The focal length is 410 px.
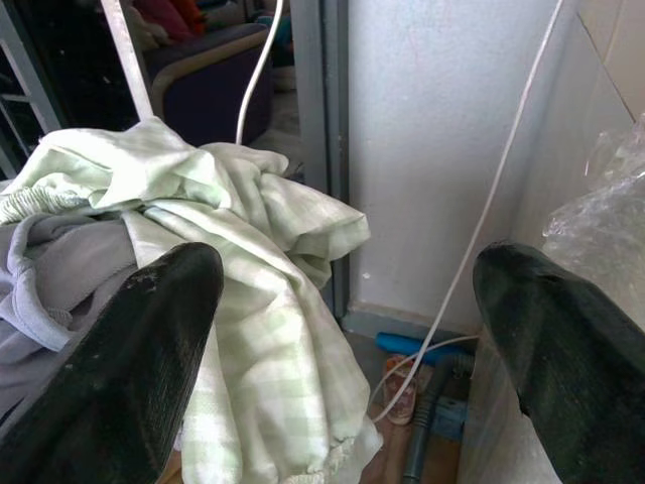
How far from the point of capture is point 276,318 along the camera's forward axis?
22.9cm

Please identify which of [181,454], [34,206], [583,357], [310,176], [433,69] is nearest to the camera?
[583,357]

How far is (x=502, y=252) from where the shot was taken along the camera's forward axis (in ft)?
0.31

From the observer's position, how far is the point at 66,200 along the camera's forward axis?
0.916 ft

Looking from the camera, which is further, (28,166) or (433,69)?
(433,69)

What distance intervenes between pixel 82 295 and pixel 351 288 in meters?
0.81

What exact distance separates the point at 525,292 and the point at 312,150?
2.423 ft

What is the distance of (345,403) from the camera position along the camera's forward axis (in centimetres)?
23.1

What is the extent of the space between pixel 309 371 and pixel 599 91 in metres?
0.37

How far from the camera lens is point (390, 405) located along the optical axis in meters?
0.88

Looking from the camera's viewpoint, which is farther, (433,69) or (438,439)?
(438,439)

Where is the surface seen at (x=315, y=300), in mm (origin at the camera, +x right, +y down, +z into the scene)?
(-7, 37, 246)

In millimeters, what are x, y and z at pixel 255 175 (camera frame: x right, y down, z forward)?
(-54, -48, 306)

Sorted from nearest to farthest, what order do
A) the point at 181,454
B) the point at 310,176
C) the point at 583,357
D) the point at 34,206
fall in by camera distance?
the point at 583,357 → the point at 181,454 → the point at 34,206 → the point at 310,176

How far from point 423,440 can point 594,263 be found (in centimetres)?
74.0

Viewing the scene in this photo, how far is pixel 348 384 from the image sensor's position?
23.7 cm

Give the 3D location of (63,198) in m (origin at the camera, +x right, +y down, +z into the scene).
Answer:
(-0.182, -0.029, 0.280)

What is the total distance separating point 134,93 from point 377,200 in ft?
2.05

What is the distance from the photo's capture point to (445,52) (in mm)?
658

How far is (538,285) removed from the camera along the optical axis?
77 mm

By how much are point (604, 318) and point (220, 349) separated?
7.77 inches

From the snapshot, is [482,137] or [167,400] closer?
[167,400]

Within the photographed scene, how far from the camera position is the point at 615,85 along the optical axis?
33.5 cm
